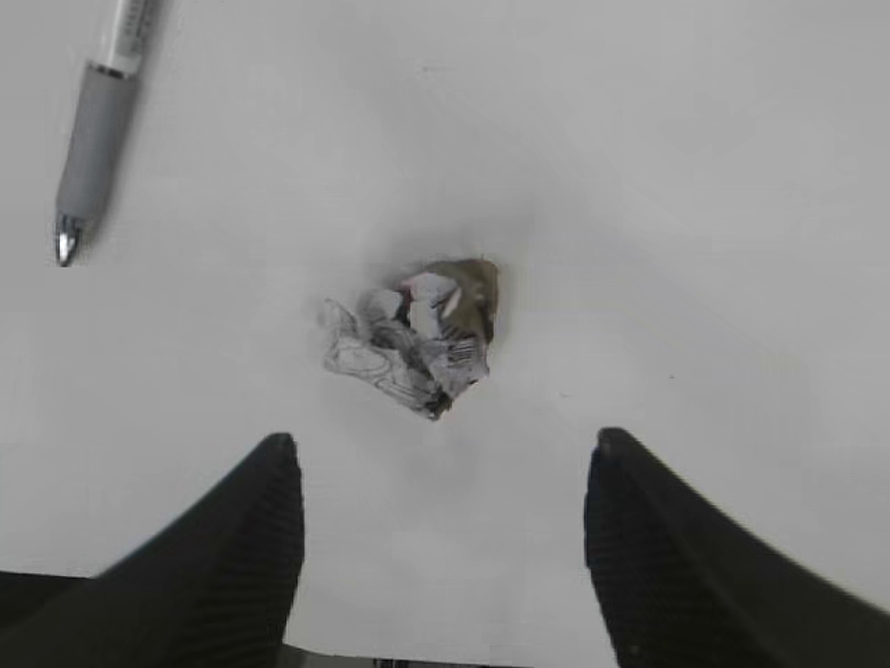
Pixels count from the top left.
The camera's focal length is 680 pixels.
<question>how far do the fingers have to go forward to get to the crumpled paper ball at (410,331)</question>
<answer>0.064 m</answer>
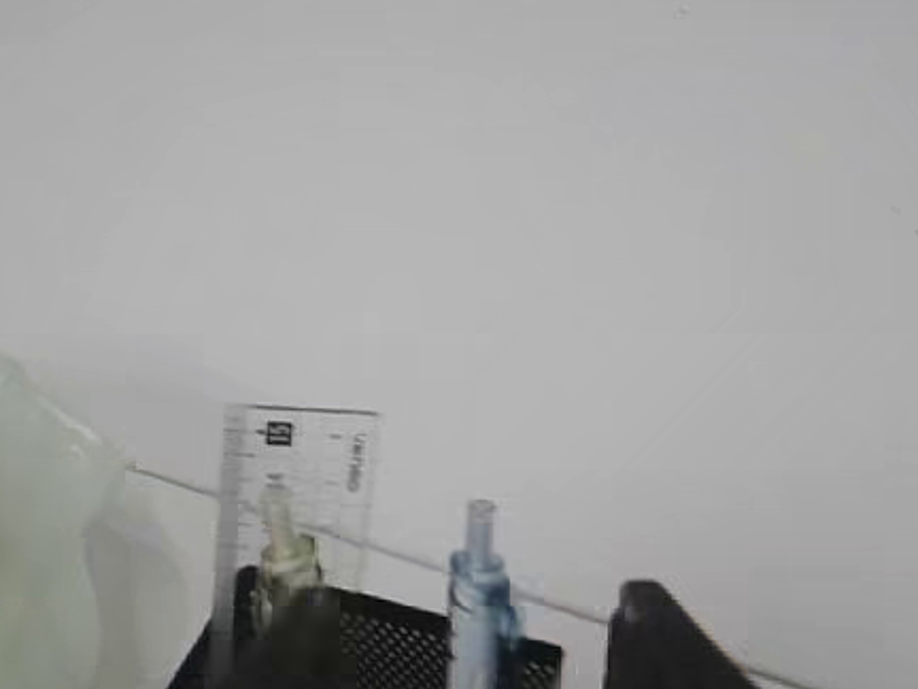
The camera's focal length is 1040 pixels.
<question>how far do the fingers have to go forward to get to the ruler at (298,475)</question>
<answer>0.081 m</answer>
